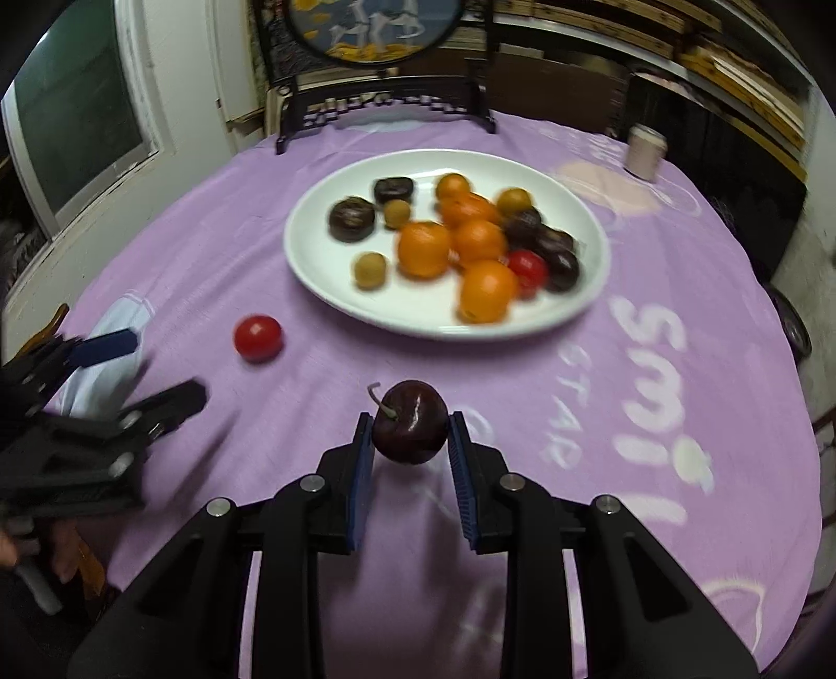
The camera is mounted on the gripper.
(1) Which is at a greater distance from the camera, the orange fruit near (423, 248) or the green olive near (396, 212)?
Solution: The green olive
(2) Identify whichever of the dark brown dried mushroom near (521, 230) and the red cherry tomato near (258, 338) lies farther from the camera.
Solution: The dark brown dried mushroom
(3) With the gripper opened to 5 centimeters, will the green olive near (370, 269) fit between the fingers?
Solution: Yep
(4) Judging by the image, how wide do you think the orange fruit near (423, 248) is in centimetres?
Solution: 3 centimeters
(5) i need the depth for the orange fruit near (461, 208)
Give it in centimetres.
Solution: 23 centimeters
